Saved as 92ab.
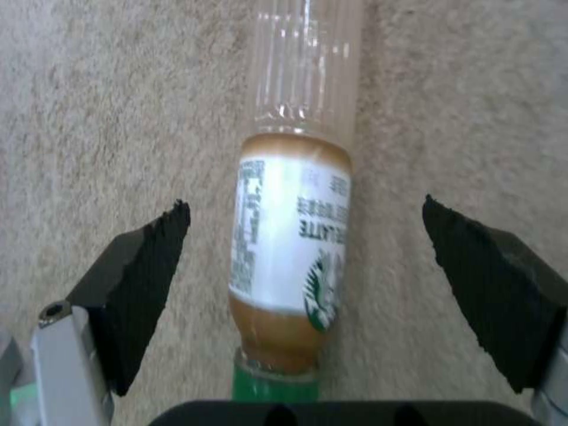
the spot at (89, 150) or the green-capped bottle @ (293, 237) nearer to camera Pretty sure it's the green-capped bottle @ (293, 237).
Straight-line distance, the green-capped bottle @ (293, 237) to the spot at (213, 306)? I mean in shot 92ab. About 3.3 in.
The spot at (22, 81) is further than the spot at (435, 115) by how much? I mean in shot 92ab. 5.4 in more distance.
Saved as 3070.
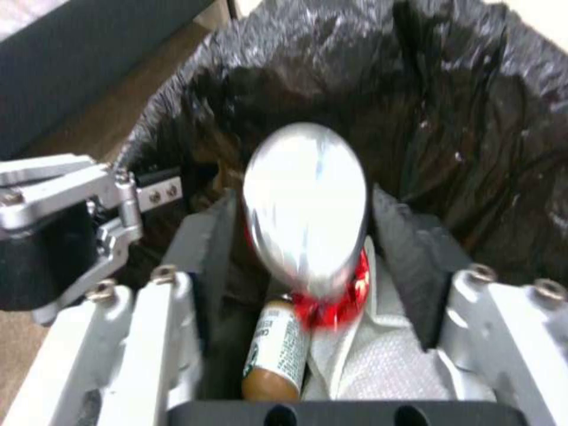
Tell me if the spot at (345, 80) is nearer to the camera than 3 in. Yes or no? No.
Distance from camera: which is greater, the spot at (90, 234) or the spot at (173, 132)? The spot at (173, 132) is further.
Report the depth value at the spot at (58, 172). Maybe 5.9 in.
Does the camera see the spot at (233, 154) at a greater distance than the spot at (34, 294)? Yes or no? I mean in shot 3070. Yes.
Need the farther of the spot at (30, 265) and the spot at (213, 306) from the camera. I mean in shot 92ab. My answer is the spot at (30, 265).
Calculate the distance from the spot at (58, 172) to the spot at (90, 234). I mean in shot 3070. They're about 1.5 in apart.
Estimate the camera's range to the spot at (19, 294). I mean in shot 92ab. The depth is 9.6 in.
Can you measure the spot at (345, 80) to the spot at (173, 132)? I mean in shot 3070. Around 3.9 in, point to point.
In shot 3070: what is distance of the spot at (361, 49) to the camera I'd estimate 5.7 in.
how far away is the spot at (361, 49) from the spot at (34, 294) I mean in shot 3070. It's about 6.6 in.
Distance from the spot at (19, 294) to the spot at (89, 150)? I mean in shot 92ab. Just about 4.6 in.
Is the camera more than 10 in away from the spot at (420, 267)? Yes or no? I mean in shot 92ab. No.
